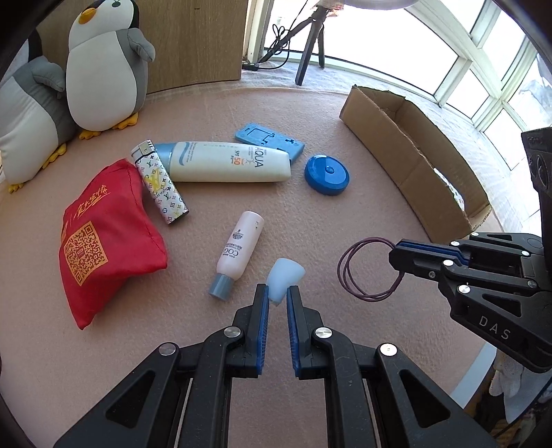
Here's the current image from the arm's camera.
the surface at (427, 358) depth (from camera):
15 centimetres.
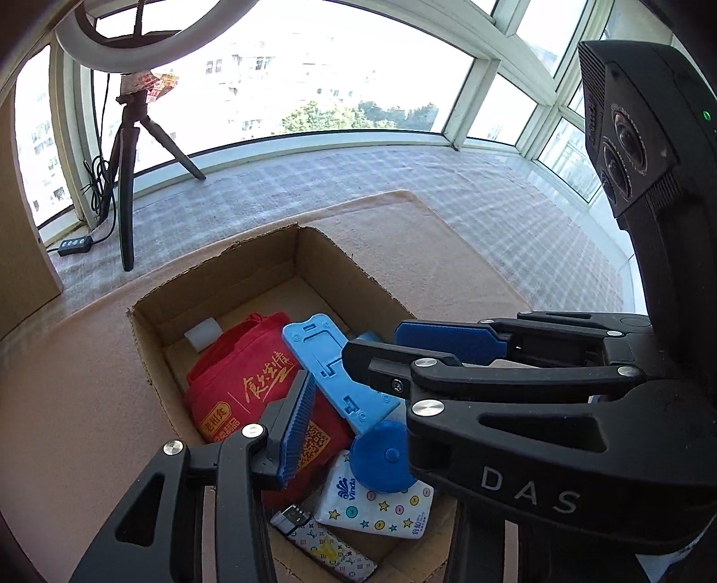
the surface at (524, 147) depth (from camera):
103 centimetres.
